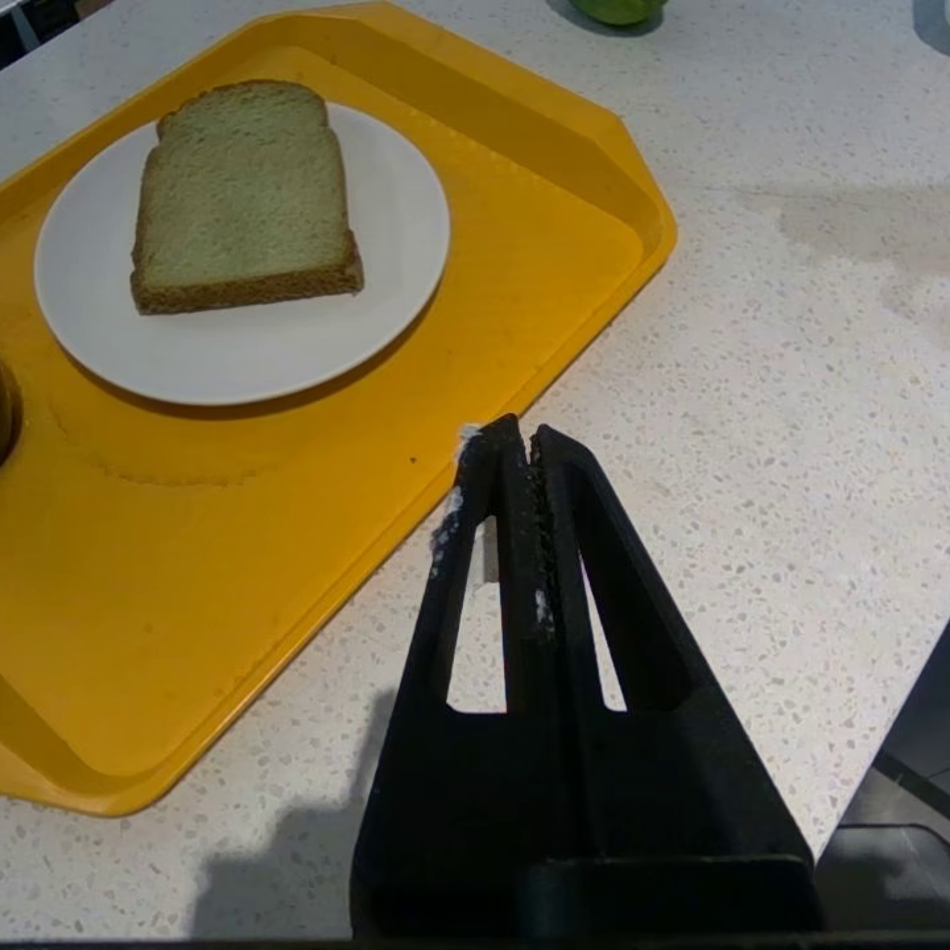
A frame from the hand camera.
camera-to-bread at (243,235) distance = 0.412 metres.
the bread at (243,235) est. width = 0.100 metres.
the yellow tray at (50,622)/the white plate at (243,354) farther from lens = The white plate.
